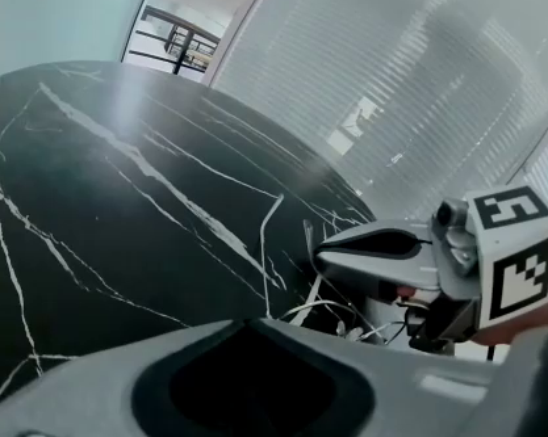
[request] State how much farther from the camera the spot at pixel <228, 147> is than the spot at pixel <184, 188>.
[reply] By about 10.3 centimetres.
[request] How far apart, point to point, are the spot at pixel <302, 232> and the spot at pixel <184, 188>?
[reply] Best guess: 13.2 centimetres.
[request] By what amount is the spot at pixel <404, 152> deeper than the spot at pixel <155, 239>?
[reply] The gap is 42.3 centimetres.
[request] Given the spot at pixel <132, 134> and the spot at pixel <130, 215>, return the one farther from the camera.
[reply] The spot at pixel <132, 134> is the farther one.
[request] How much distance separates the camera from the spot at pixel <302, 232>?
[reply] Depth: 22.1 centimetres.
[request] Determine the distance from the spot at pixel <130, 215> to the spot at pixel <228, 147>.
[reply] About 18.1 centimetres apart.
